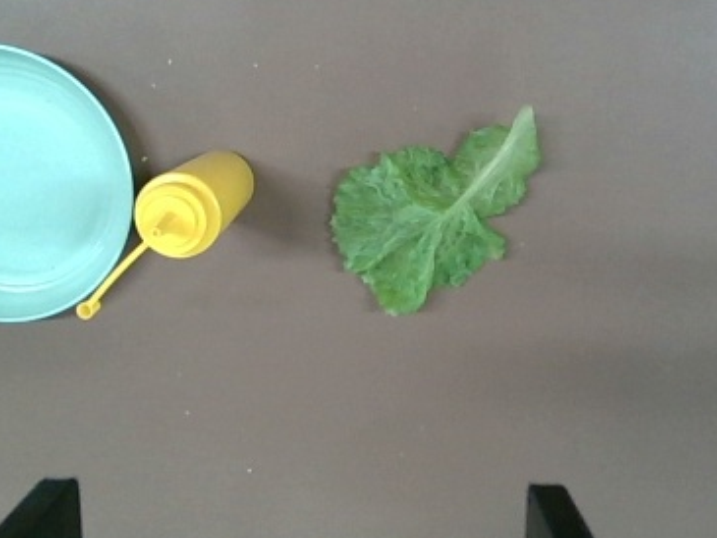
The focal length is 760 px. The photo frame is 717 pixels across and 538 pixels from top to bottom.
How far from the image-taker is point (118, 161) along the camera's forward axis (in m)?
0.532

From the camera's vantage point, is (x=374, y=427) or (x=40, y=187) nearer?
(x=40, y=187)

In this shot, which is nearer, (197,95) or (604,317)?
(197,95)

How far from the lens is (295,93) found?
533mm

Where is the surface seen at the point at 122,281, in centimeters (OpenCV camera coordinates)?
(-17.7, 0.9, 57.2)

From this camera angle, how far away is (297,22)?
0.519 meters

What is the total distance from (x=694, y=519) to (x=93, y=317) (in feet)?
1.632

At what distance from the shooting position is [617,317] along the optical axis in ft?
1.873

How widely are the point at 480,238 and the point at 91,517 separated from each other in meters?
0.384

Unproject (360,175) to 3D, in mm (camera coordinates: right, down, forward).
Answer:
(1, -67, 540)

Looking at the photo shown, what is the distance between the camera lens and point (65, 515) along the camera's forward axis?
0.146 metres

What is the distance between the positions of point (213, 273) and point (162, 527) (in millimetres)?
218

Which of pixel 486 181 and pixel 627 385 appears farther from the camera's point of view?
pixel 627 385

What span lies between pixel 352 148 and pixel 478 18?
0.126m

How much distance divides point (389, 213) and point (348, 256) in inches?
1.76

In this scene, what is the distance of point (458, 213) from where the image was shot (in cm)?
53.2

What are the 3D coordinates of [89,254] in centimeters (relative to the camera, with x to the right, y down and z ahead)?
(-19.6, -1.1, 55.3)

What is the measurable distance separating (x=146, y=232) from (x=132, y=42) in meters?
0.189

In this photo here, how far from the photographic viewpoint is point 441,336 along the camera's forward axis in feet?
1.896

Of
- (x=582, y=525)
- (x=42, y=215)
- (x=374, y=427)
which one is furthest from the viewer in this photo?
(x=374, y=427)

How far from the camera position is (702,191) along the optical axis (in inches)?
21.43

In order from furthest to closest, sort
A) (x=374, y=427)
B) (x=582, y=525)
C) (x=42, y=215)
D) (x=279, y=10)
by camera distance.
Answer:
(x=374, y=427)
(x=42, y=215)
(x=279, y=10)
(x=582, y=525)

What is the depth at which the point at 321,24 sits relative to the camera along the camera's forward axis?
1.705ft
